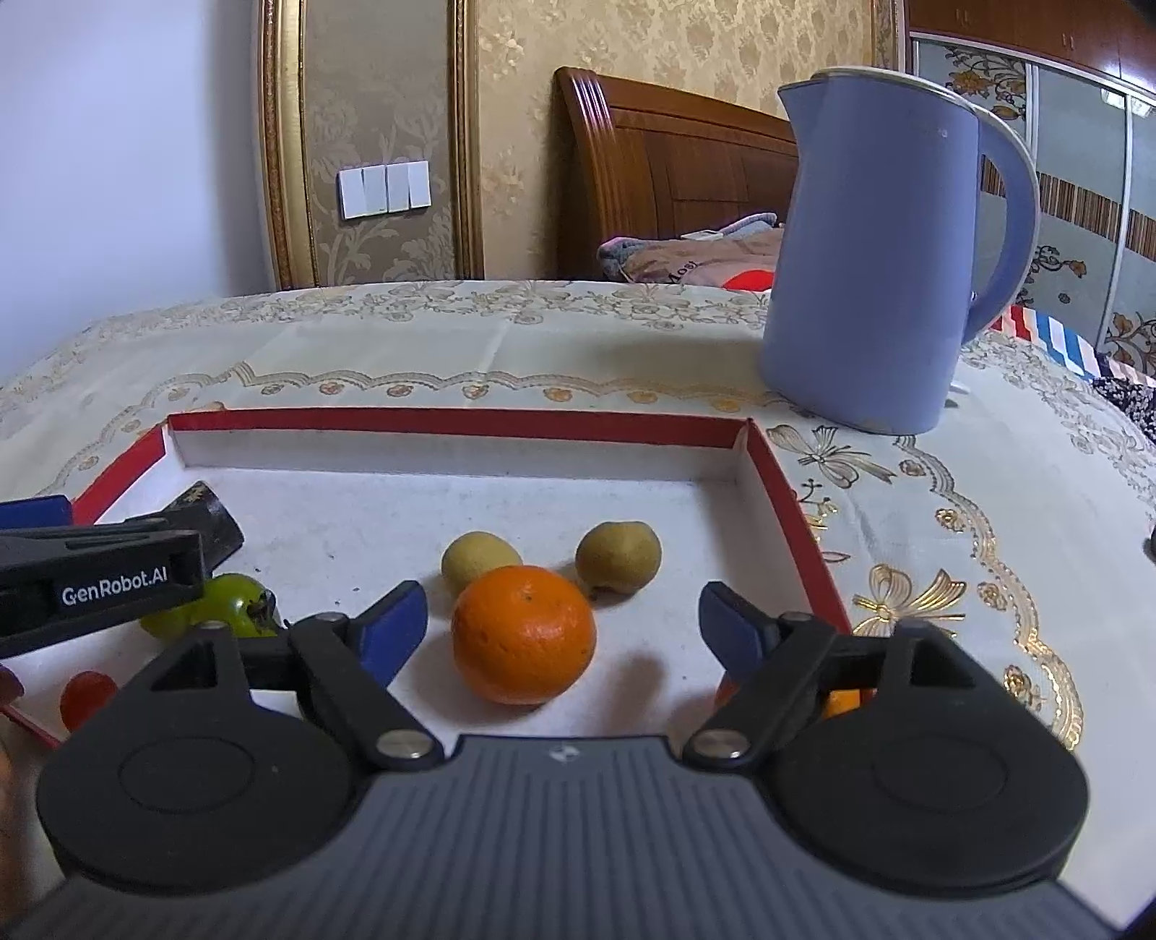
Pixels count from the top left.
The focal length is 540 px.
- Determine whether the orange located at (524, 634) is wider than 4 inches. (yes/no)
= no
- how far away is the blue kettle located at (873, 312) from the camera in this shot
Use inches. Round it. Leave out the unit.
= 11
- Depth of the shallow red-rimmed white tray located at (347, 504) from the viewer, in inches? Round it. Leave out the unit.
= 9
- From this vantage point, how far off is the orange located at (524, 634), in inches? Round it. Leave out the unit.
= 6
